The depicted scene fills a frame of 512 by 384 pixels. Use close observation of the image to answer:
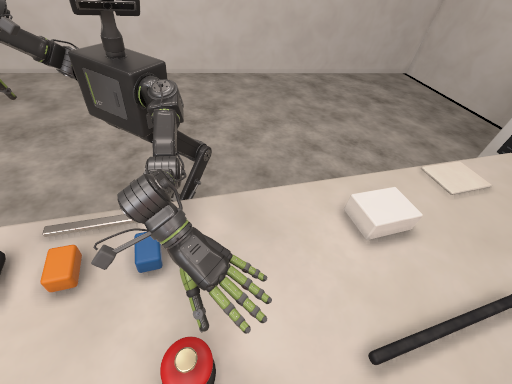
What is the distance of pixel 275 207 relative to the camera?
1.017m

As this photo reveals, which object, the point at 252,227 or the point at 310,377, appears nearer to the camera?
the point at 310,377

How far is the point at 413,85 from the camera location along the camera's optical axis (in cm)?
459.2

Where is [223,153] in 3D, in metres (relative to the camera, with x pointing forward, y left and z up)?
(2.507, 0.312, 0.369)

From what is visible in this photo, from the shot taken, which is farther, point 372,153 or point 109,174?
point 372,153

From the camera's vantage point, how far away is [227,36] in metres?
3.619

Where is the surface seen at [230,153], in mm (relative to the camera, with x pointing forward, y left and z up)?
(2521, 246, 371)

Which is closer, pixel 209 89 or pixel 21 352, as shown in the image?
pixel 21 352

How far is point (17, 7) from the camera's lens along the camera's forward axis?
2784mm

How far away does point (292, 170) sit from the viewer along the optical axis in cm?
244.7

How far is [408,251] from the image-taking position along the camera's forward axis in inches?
37.02

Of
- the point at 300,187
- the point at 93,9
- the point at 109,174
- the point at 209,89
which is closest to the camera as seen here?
the point at 93,9

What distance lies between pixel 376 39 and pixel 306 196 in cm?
453.8

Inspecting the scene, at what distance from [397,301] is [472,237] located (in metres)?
0.505

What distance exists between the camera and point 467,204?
1173mm

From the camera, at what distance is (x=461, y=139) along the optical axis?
3.323m

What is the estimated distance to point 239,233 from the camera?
2.976ft

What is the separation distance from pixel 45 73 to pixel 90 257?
365.3 centimetres

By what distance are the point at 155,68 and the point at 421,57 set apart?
5462mm

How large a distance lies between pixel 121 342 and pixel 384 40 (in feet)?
17.729

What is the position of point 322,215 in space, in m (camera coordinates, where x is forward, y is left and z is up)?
(1.016, -0.259, -0.091)

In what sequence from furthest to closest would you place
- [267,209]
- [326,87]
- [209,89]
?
[326,87]
[209,89]
[267,209]

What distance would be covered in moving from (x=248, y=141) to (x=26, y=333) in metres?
2.302
